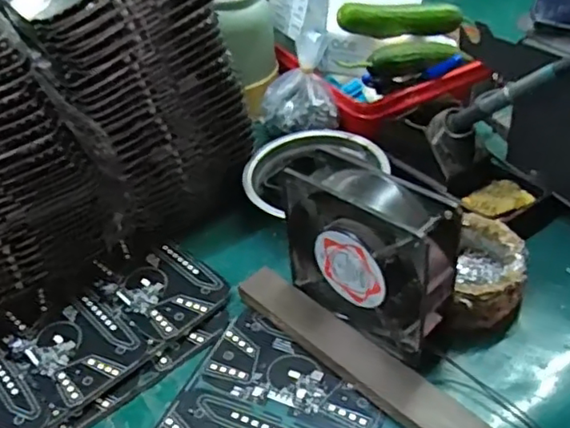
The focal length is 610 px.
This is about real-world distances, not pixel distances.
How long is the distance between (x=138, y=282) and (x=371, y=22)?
13.50 inches

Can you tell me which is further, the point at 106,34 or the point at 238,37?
the point at 238,37

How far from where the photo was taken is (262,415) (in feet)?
1.327

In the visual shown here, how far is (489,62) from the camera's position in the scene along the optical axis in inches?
19.98

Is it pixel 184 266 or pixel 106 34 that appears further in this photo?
pixel 184 266

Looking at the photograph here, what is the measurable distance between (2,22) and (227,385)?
0.958ft

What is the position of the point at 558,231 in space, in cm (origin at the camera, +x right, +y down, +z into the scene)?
(22.7, 1.4, 50.3)

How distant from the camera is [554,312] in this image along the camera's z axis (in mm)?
443

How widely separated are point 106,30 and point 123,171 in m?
0.122

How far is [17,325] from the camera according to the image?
0.483 metres

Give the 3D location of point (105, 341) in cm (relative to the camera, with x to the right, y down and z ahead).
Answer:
(-13.6, 9.6, 46.0)

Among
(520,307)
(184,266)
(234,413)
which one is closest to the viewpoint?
(234,413)

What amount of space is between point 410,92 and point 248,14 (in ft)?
0.624

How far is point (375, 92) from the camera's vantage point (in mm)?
617

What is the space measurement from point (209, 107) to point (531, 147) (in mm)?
279

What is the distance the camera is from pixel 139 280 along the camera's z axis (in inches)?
20.02

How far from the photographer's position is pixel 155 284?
0.500 m

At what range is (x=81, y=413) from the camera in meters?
0.418

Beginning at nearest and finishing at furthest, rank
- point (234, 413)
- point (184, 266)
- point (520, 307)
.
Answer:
1. point (234, 413)
2. point (520, 307)
3. point (184, 266)

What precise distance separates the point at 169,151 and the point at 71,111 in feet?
0.290

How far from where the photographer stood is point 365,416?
1.302 feet

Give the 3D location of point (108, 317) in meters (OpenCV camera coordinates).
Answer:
(-0.140, 0.082, 0.480)
